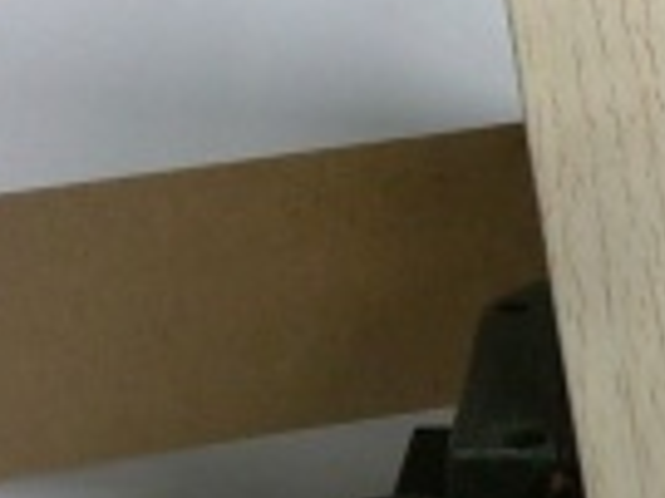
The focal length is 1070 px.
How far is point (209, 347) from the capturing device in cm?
24.0

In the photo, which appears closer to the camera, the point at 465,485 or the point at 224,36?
the point at 465,485

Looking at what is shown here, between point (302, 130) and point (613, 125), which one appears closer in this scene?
point (613, 125)

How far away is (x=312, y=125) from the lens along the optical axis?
1.134 ft

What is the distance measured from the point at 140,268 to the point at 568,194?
156 millimetres

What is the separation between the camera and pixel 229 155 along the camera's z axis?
1.093 ft

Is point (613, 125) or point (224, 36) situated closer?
point (613, 125)

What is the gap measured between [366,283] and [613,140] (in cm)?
13.9

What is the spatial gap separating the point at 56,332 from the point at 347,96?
0.147m

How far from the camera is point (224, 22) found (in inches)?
14.67

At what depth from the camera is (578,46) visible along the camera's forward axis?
0.100 m

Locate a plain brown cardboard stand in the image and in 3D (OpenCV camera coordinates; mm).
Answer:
(155, 283), at (-35, 8, 234)

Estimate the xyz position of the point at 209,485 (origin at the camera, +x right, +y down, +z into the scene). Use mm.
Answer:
(-28, 56, 262)

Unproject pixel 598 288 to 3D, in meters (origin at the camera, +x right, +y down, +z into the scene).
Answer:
(0.021, 0.003, 0.082)

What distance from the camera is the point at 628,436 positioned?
0.073m

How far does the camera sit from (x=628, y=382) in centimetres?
7.6

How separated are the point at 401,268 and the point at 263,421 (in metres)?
0.052

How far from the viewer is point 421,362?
0.779 ft
